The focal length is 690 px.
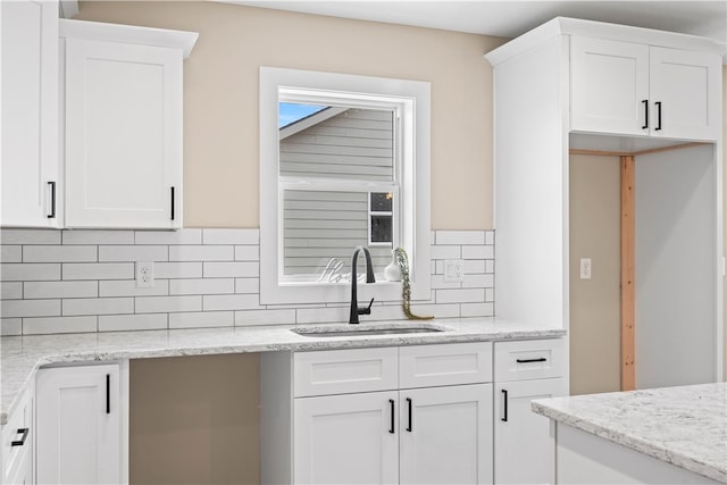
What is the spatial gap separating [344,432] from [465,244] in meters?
1.38

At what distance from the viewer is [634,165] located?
13.6ft

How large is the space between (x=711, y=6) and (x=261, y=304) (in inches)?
105

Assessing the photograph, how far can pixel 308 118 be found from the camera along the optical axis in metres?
3.61

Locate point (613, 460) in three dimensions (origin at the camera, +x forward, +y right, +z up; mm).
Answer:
(1496, 542, -472)

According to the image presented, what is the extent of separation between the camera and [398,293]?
12.0ft

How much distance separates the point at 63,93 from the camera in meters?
2.79

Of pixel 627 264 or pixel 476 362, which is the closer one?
pixel 476 362

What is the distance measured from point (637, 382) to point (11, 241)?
3.49m

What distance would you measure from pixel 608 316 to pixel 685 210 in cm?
78

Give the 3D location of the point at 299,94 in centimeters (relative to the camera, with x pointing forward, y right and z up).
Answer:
(357, -33, 76)

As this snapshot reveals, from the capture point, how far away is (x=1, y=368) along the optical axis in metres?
2.24

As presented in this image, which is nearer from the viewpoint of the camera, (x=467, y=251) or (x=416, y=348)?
(x=416, y=348)

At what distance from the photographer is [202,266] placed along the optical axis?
331 centimetres

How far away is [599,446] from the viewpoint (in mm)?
1543

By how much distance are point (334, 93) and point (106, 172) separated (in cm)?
126

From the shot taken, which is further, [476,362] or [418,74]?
[418,74]

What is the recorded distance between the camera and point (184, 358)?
327 centimetres

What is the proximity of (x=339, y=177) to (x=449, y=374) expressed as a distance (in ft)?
4.00

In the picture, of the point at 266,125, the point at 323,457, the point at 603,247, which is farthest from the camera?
the point at 603,247

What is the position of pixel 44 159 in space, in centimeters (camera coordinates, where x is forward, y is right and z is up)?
(260, -120, 31)

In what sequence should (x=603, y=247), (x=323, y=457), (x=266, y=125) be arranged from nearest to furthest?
(x=323, y=457), (x=266, y=125), (x=603, y=247)

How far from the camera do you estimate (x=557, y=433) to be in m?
1.68
